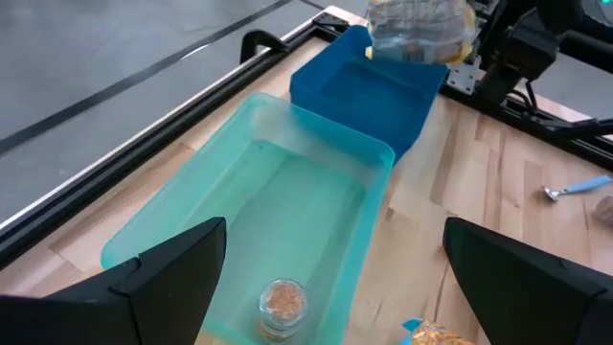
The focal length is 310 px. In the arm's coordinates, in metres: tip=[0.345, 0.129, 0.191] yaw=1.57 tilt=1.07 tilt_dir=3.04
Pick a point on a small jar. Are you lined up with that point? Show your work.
Small jar: pixel (281, 302)
Spot straight below the gripper: below the picture
Gap right in the picture ≈ -0.005 m
Gap up in the picture ≈ 0.023 m
Picture right, in the arm's axes = (cos(yaw), sin(yaw)) = (cos(1.57), sin(1.57)) = (0.001, 1.000)
Picture up, in the arm's axes = (-sin(yaw), cos(yaw)) = (-1.000, 0.001)
Move = gap right × picture right + gap up × picture up = -0.005 × (0.001, 1.000) + 0.023 × (-1.000, 0.001) = (-0.023, -0.005) m
Goal = tip + move = (0.345, 0.129) + (-0.023, -0.005) = (0.322, 0.124) m
Length of the move = √((-0.023)² + (-0.005)²) = 0.024 m
Lined up (within 0.02 m)? 0.024 ≥ 0.02, so no
